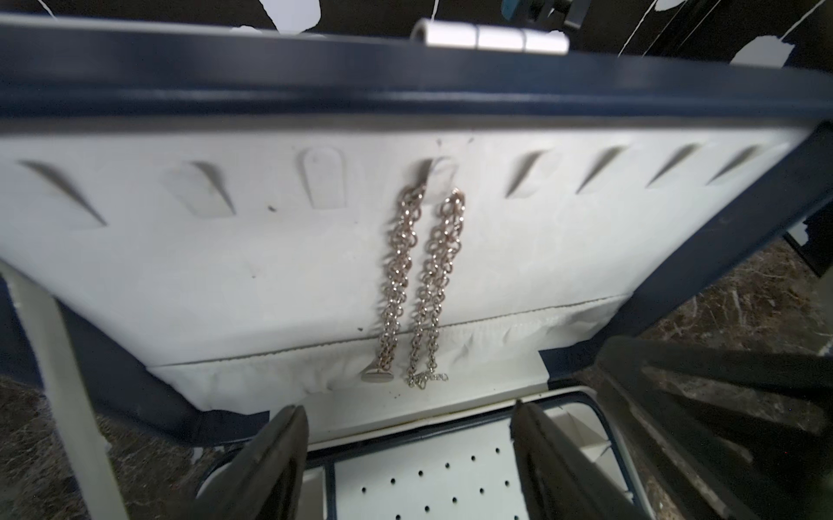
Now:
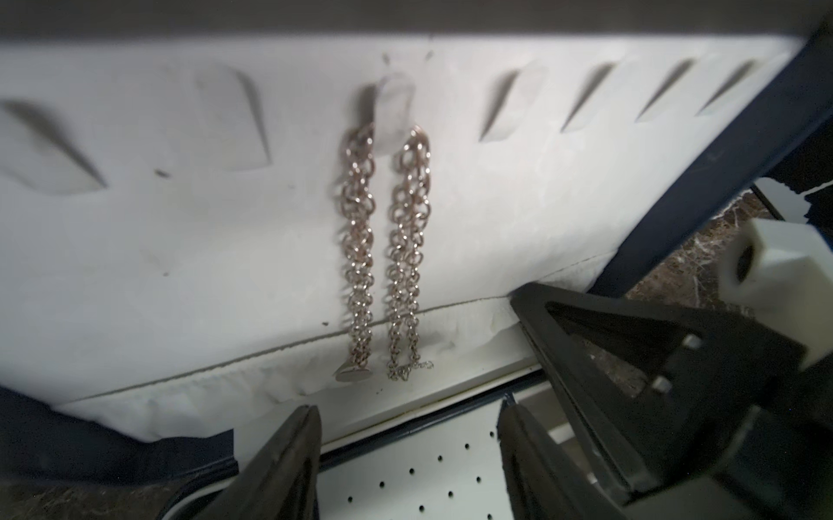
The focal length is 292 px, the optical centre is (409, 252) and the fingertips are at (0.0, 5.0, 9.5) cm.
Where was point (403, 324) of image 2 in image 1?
[425, 336]
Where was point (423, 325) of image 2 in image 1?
[442, 337]
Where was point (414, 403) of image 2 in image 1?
[427, 412]
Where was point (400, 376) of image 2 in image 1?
[417, 384]
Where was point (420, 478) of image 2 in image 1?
[428, 480]
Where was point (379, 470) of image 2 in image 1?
[391, 468]
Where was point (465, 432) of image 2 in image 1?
[473, 445]
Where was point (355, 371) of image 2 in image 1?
[378, 373]
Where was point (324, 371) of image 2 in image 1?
[352, 369]
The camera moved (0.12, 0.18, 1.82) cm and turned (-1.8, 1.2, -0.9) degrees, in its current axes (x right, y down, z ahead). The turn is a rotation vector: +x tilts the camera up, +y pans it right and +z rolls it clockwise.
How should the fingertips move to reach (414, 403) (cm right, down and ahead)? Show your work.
Match in image 1: (427, 412)
Lens distortion: small
Without the rotation = (427, 412) rotated by (1.8, -1.2, 0.9) degrees = (418, 400)
Parallax in x = 418 - 414 = 4 px, too small to triangulate
Depth by eye ≈ 15.2 cm
Right of the camera ≈ 0.3 cm
Down from the camera ≈ 7.4 cm
Offset = (right, down, depth) - fingertips = (0.3, 7.4, 15.2) - (0.0, 5.0, 9.5) = (0.3, 2.4, 5.7) cm
Is that point where the fingertips would close? no
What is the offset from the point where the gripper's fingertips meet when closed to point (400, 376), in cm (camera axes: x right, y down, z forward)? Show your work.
Match in image 1: (417, 384)
Lens distortion: small
Without the rotation = (417, 384) rotated by (1.8, -1.2, 0.9) degrees = (409, 373)
Parallax in x = 409 - 400 = 9 px, too small to triangulate
Depth by eye ≈ 15.1 cm
Right of the camera ≈ -0.4 cm
Down from the camera ≈ 6.0 cm
Offset = (right, down, depth) - fingertips = (-0.4, 6.0, 15.1) - (0.0, 5.0, 9.5) = (-0.4, 1.0, 5.6) cm
Is that point where the fingertips would close? no
